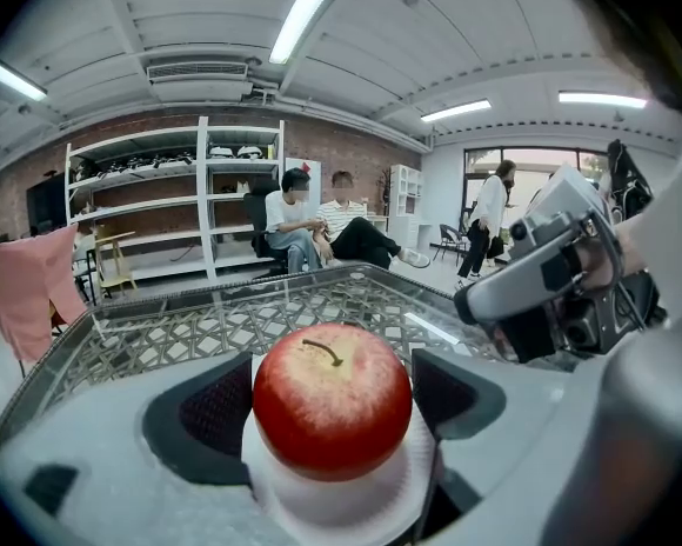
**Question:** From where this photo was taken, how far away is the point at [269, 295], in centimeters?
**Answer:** Roughly 29.4 centimeters.

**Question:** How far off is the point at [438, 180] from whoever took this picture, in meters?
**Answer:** It's about 4.159 meters away.

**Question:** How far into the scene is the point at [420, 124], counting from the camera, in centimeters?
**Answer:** It's roughly 314.4 centimeters from the lens.

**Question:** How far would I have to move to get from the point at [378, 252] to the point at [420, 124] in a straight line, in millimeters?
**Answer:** Just about 4096 millimeters.

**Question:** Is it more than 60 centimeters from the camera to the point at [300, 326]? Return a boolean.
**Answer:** false

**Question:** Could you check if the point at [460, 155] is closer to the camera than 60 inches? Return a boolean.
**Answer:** false

